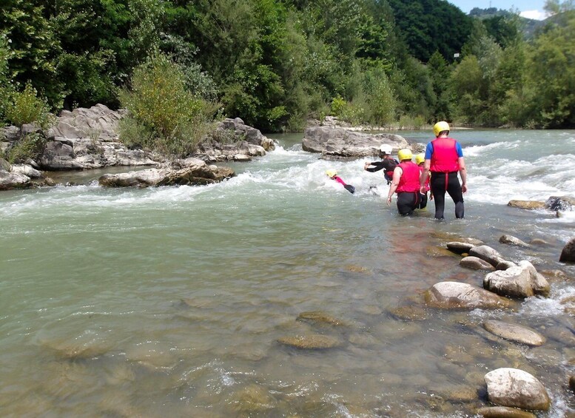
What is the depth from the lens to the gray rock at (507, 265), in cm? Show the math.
Edges: (496, 269), (513, 262)
Real size parallel to the image plane ≈ 21.9 cm
Apparent size = √((513 − 496)² + (269 − 262)²) = 18 px
Focal length ≈ 460 px
Depth = focal length × real size / apparent size = 460 × 21.9 / 18 = 559.7 cm
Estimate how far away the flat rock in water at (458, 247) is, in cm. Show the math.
Edges: (446, 244), (473, 247)
Real size parallel to the image plane ≈ 35.9 cm
Apparent size = √((473 − 446)² + (247 − 244)²) = 27 px
Depth = focal length × real size / apparent size = 460 × 35.9 / 27 = 611.6 cm
